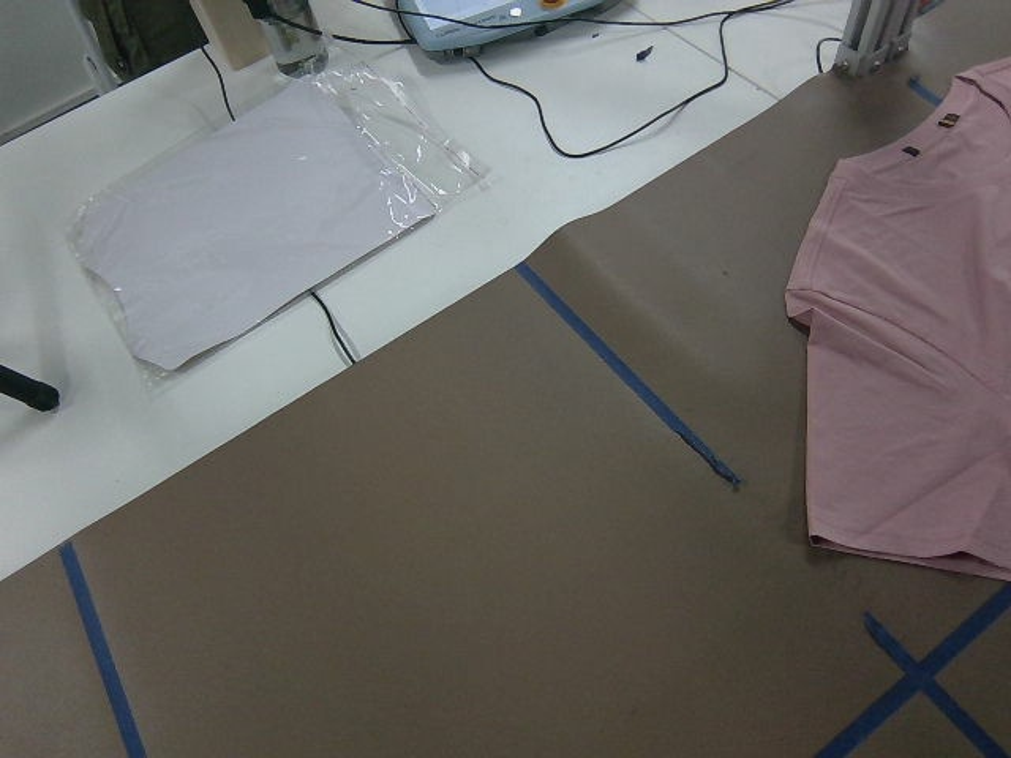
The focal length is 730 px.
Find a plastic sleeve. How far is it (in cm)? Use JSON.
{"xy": [261, 221], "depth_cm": 81.0}
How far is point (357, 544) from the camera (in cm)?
50.2
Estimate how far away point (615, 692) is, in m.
0.433
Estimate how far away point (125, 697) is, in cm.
46.7
